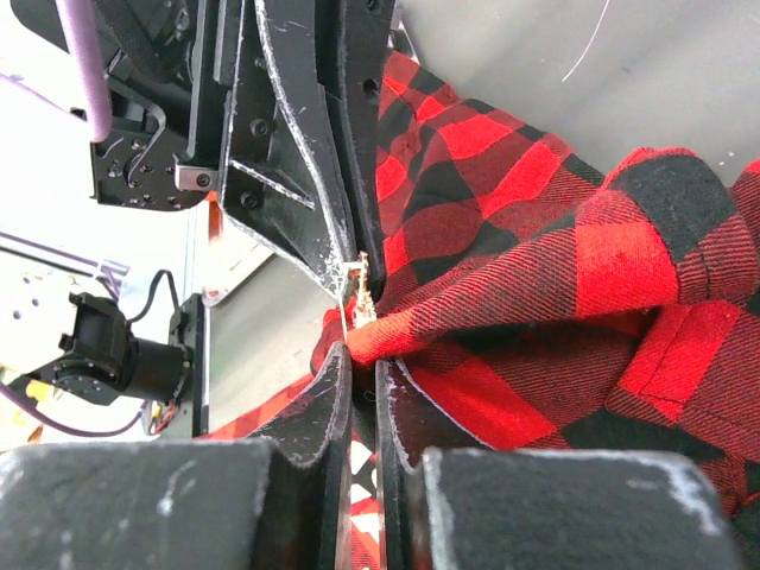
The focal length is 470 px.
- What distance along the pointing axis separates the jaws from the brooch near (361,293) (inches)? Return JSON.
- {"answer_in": 0.5}
